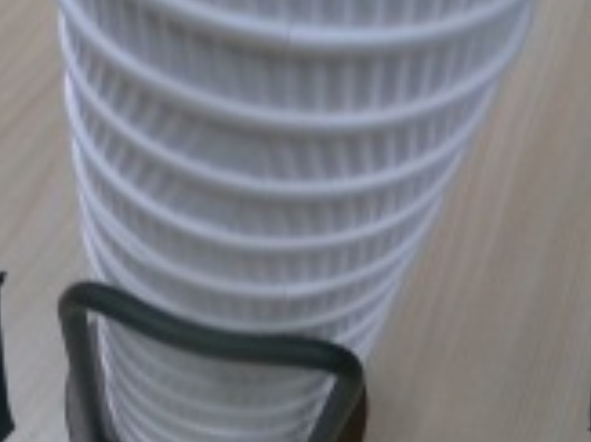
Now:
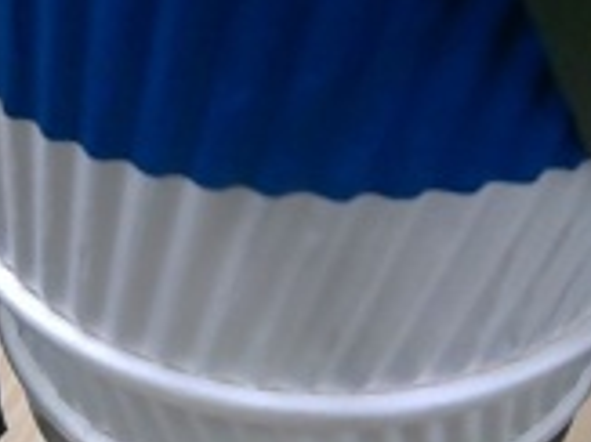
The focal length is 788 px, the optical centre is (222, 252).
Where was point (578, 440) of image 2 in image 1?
[561, 223]
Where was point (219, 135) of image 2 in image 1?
out of view
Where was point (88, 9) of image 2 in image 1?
out of view
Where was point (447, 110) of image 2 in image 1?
out of view
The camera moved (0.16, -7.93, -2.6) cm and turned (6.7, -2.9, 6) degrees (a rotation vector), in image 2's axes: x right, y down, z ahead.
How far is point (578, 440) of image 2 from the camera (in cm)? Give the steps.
Same point in image 1: (561, 223)
Lens distortion: small
Without the rotation = (561, 223) rotated by (-6.7, 2.9, -6) degrees = (609, 277)
Shift in y = 277 - 440 = -163 px
Pixels from centre = 277 - 252 = 25 px
Depth = (focal length × move down - pixels from centre × move ahead) / shift = (788 × (-7.93) - 25 × (-2.6)) / (-163) = (-6248.84 - (-65)) / (-163) = -6183.84 / (-163) = 37.9 cm
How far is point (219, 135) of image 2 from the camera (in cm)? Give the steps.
Same point in image 1: out of view, so can't triangulate
Depth ≈ 4.8 cm
